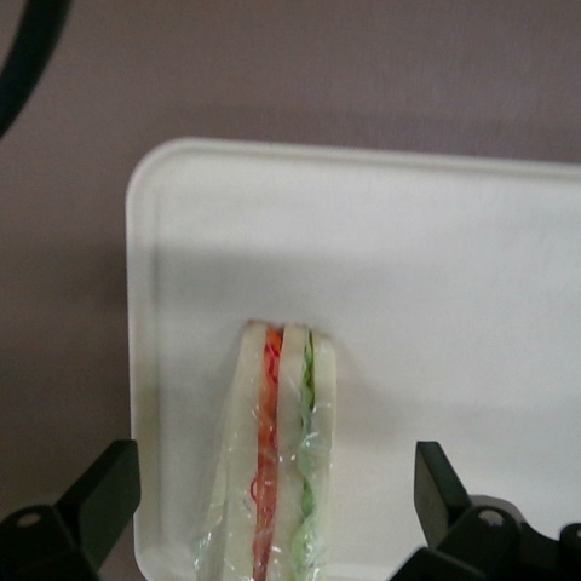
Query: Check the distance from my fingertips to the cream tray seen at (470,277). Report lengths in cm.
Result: about 13.3 centimeters
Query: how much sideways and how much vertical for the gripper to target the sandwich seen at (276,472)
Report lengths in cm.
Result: left by 0.6 centimeters and down by 4.2 centimeters
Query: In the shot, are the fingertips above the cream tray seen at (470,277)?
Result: no
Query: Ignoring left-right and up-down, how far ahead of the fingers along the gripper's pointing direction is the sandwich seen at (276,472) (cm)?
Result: about 5.5 centimeters
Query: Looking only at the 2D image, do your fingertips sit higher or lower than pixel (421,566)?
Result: higher
